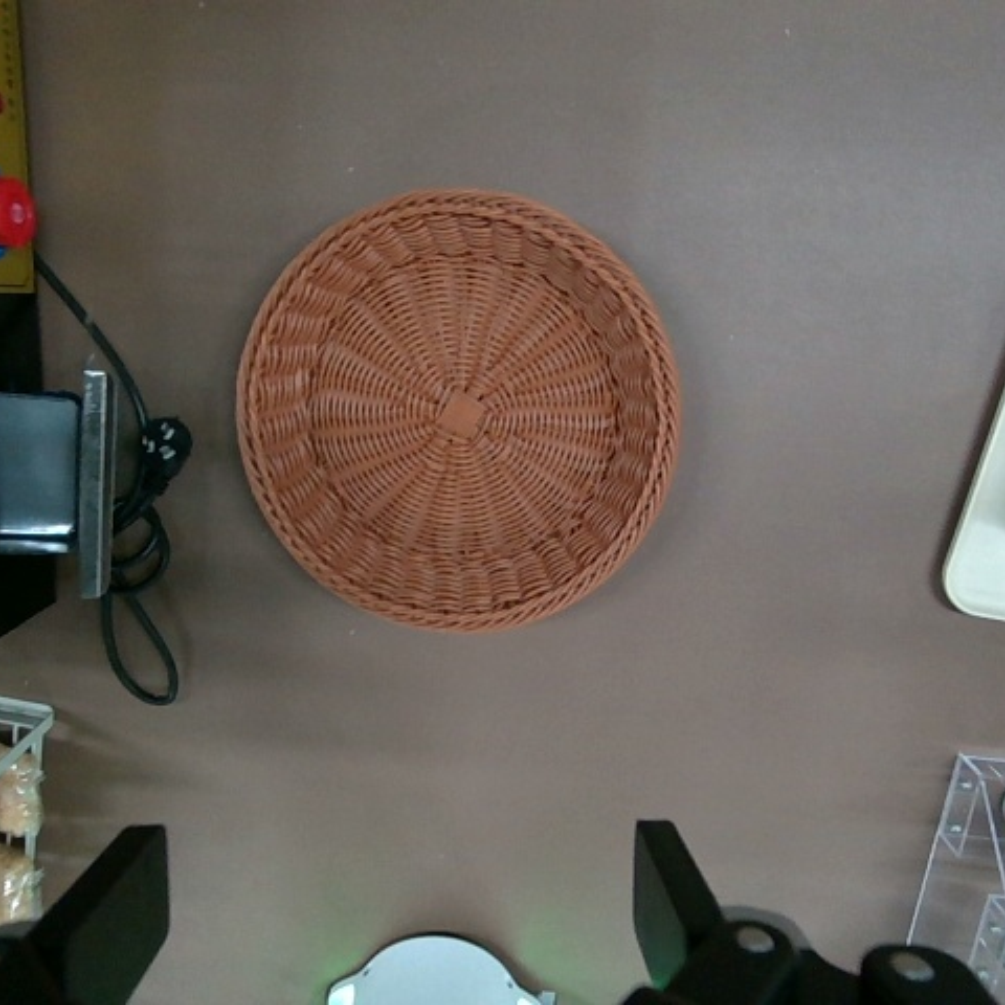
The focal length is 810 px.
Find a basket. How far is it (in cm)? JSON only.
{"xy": [457, 386], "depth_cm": 56.2}
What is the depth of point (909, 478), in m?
0.596
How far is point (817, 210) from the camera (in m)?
0.549
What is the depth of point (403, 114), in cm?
53.5
